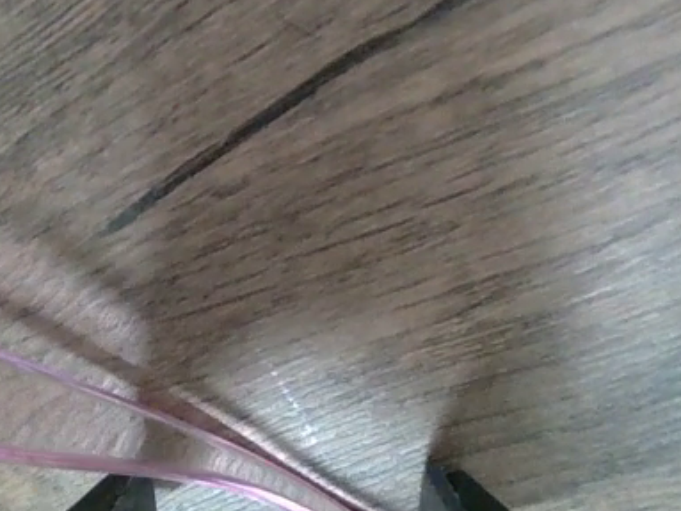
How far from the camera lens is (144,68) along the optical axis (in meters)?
0.072

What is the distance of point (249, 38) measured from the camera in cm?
7.1

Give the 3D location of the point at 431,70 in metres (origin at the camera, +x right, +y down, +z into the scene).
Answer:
(0.009, -0.019, 0.072)

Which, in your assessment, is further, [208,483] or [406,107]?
[208,483]

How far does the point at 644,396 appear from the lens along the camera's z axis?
0.290 feet

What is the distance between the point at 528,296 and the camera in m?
0.083

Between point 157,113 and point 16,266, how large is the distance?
0.092ft

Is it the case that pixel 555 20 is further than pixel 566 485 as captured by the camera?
No

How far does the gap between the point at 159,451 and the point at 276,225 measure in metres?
0.038

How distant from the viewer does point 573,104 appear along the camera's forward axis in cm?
7.3

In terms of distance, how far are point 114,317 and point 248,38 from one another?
0.039 meters

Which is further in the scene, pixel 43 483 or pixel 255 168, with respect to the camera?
pixel 43 483

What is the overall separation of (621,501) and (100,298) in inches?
2.90

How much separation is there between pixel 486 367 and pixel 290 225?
30mm

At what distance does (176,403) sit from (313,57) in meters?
0.049

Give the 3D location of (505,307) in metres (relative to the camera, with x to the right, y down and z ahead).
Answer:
(0.019, 0.006, 0.084)

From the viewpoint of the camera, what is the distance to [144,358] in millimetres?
89

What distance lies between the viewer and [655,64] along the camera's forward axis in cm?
7.1

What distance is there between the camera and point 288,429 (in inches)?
3.65

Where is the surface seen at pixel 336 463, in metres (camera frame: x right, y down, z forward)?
(-0.001, 0.028, 0.095)

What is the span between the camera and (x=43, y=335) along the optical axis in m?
0.088
